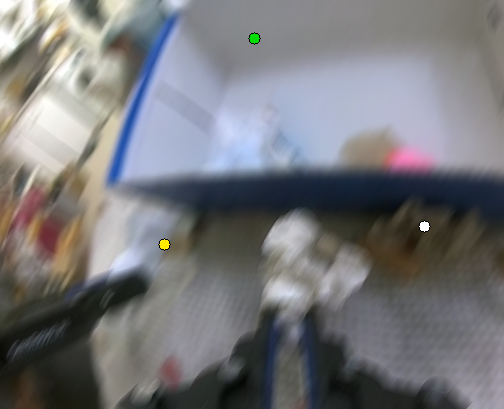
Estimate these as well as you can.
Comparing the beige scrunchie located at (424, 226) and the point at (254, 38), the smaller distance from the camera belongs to the beige scrunchie located at (424, 226).
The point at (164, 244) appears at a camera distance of nineteen centimetres.
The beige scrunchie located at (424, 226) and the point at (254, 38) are twenty-nine centimetres apart.
